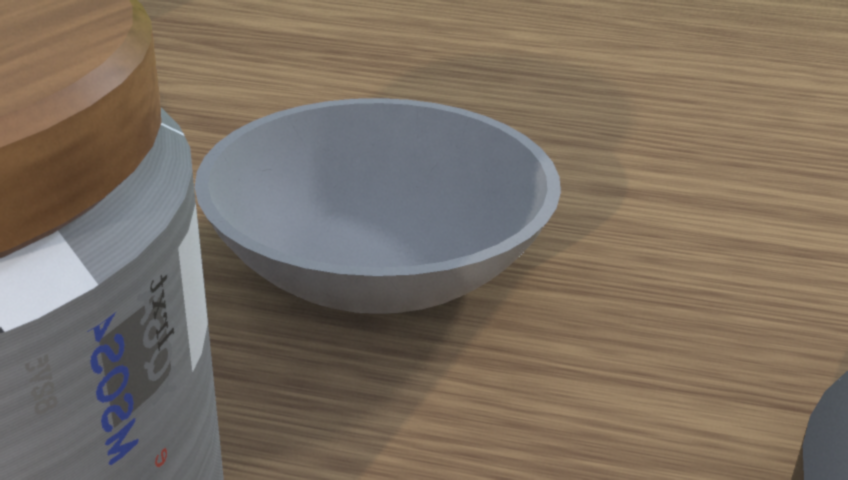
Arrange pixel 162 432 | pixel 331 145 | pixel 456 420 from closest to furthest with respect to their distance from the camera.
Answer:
pixel 162 432, pixel 456 420, pixel 331 145

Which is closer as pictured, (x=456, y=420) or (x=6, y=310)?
(x=6, y=310)

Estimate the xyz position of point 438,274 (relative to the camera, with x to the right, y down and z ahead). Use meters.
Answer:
(0.003, 0.007, 0.209)

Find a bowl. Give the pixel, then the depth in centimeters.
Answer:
(377, 201), 27.1 centimeters

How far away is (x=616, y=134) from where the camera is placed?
319mm

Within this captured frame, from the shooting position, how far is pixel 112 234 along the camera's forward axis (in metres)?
0.117

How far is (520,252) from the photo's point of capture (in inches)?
8.79

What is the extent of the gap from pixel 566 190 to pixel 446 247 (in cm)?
5.0

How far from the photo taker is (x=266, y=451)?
199 mm

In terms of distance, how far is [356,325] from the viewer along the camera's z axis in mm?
233

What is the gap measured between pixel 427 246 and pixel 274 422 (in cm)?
6.7

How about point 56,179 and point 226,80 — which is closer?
point 56,179

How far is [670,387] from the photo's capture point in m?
0.218

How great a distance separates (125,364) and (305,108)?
15.6cm

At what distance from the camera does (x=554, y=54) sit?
37.1 cm

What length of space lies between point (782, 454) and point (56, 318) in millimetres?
146

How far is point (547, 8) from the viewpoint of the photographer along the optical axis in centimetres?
41.1

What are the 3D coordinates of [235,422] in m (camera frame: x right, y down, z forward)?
(-0.037, 0.036, 0.205)
